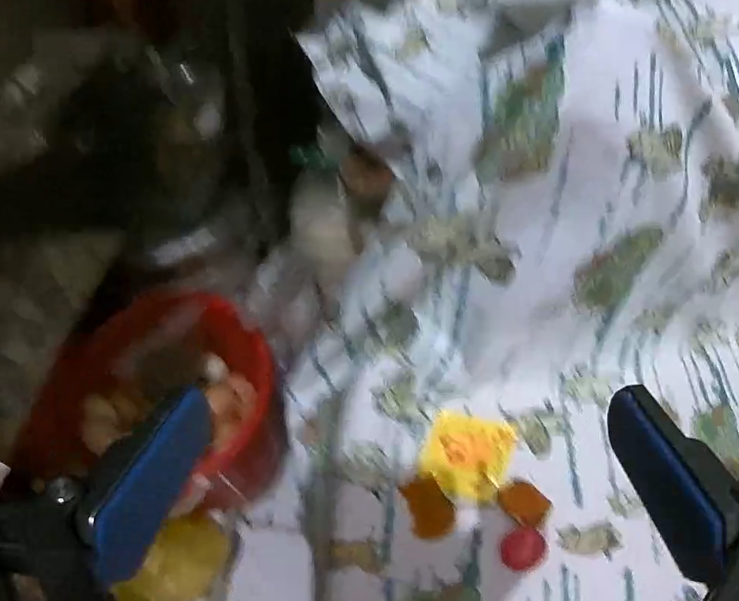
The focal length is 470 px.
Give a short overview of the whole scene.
A white cloth with a green and blue pattern covers the right side of the view, with a yellow square item, two orange-brown pieces and a round red object lying on it. On the left is a red container holding pale, rounded things, with a dark, blurry area behind it. The two fingers of a gripper reach in from the lower left and lower right.
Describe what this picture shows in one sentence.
A gripper with two blue-and-black fingers is held over a white patterned cloth with a few small yellow, brown and red items on it, beside a red container.
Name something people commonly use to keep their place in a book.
A bookmark
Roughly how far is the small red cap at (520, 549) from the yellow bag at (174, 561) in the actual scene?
13.5 in
